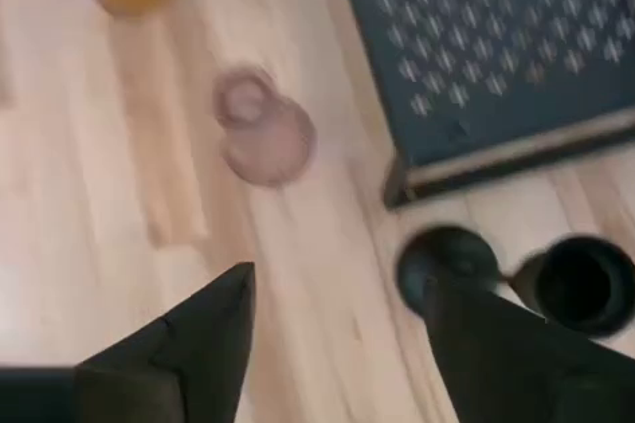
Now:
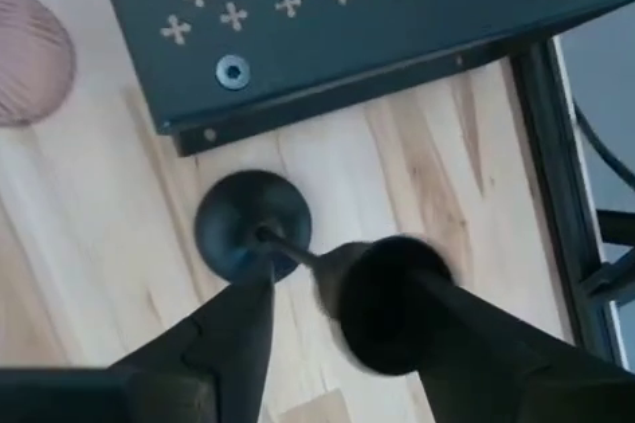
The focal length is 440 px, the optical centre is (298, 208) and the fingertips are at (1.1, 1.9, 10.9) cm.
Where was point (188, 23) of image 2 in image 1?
[428, 99]
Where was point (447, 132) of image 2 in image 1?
out of view
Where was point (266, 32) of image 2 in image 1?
[482, 105]
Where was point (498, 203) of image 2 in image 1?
out of view
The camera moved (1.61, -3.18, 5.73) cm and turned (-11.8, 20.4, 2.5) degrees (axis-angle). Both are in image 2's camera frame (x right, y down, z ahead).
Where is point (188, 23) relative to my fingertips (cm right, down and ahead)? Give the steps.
Same point in image 1: (428, 99)
Lens distortion: small
Without the rotation = (428, 99) rotated by (11.8, -20.4, -2.5) degrees = (264, -1)
Shift in x = 264 − 188 = 76 px
Pixels from centre = 264 − 298 = -34 px
Depth = (focal length × move right − pixels from centre × move ahead) / shift = (440 × 1.61 − (-34) × 5.73) / 76 = (708.4 − (-194.82)) / 76 = 903.22 / 76 = 11.9 cm
Right of the camera = (x − centre x) × depth / focal length = (188 − 298) × 11.9 / 440 = -3.0 cm
Down from the camera = (y − centre y) × depth / focal length = (23 − 208) × 11.9 / 440 = -5.0 cm
From the fingertips = (right, down, depth) − fingertips = (-3.0, -5.0, 11.9) − (1.1, 1.9, 10.9) = (-4.1, -6.9, 1.0) cm
Between the fingers? no
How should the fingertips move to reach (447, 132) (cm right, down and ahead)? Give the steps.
Same point in image 1: out of view, so can't triangulate
Depth by eye ≈ 28.9 cm
Right of the camera = (x − centre x) × depth / focal length = (447 − 298) × 28.9 / 440 = 9.8 cm
Down from the camera = (y − centre y) × depth / focal length = (132 − 208) × 28.9 / 440 = -5.0 cm
From the fingertips = (right, down, depth) − fingertips = (9.8, -5.0, 28.9) − (1.1, 1.9, 10.9) = (8.7, -6.9, 18.0) cm
Between the fingers? no
